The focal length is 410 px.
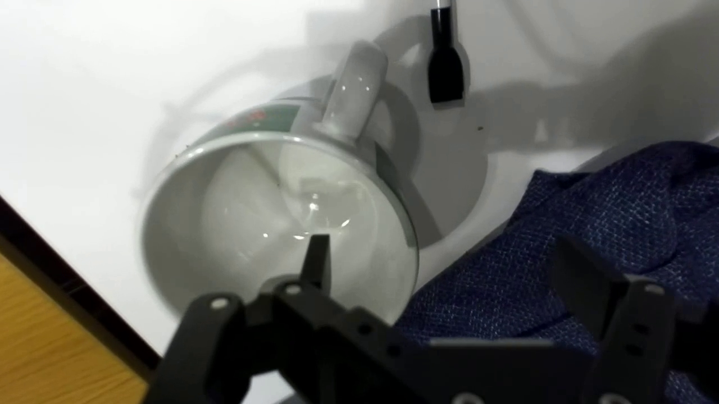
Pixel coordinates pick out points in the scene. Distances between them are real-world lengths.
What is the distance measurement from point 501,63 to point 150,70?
18.4cm

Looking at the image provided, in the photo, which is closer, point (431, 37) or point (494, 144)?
point (431, 37)

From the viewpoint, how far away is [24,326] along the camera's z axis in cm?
28.8

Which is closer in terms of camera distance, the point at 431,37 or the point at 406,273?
the point at 406,273

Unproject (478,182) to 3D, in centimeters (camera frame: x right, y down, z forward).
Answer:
(7.0, -1.3, 24.9)

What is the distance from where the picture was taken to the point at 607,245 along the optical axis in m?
0.234

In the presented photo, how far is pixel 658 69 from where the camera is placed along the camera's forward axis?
22.0 centimetres

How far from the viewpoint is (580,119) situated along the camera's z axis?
23.2cm

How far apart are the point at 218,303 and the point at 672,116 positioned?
0.840 ft

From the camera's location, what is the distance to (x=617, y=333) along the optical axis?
0.090 meters

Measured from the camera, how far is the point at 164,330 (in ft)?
0.966

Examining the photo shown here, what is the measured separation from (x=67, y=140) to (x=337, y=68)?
158 millimetres

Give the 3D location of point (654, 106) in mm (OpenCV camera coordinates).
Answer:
(162, -54, 229)

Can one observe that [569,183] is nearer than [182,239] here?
No

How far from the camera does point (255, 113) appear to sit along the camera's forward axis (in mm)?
169

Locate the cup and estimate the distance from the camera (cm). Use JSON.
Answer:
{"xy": [247, 213], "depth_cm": 21.5}

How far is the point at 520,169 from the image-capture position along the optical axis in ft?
0.806

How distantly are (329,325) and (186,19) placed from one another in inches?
7.18
